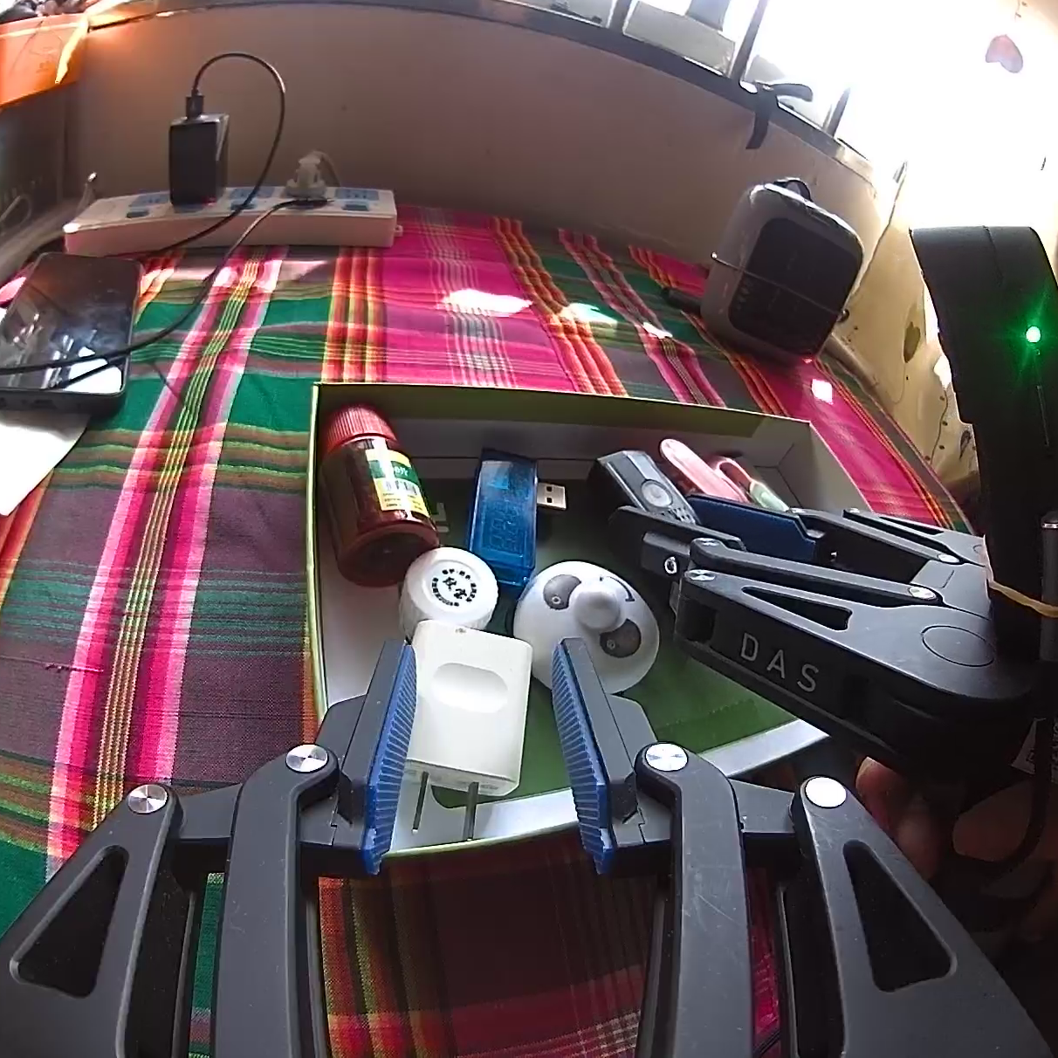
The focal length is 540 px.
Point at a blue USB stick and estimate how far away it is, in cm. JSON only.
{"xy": [507, 480], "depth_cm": 18.6}
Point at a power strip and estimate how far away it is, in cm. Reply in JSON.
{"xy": [357, 216], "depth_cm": 32.2}
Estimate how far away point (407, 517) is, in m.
0.15
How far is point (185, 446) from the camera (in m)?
0.19
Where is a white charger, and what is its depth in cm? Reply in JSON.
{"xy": [473, 677], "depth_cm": 13.0}
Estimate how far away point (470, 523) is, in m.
0.17
